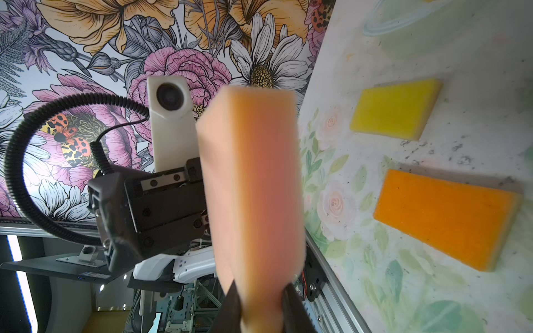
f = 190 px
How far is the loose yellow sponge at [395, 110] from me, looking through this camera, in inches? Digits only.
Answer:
10.5
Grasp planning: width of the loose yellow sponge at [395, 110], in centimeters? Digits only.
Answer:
7.1
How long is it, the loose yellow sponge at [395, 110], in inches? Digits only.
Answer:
4.2
